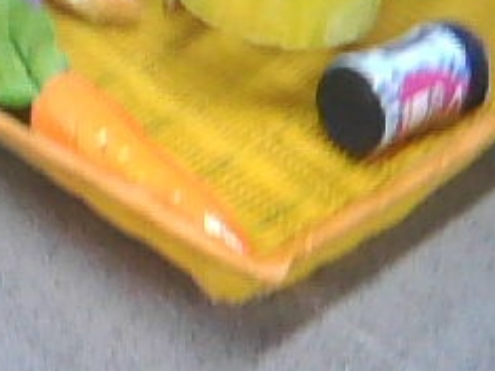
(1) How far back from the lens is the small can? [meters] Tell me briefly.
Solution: I'd say 0.499 m.
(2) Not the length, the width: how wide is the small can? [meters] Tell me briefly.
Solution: Best guess: 0.044 m.
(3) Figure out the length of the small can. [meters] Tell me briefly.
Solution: Approximately 0.088 m.
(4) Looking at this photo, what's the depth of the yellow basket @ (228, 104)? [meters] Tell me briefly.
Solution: Depth: 0.558 m.
